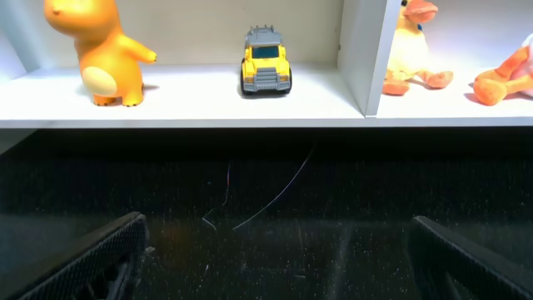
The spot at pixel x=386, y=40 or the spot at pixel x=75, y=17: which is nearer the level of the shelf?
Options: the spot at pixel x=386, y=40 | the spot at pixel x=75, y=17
the spot at pixel x=386, y=40
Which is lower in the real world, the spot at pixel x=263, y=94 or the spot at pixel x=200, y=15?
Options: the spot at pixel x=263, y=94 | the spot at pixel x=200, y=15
the spot at pixel x=263, y=94
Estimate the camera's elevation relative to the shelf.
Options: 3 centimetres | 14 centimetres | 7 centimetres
14 centimetres
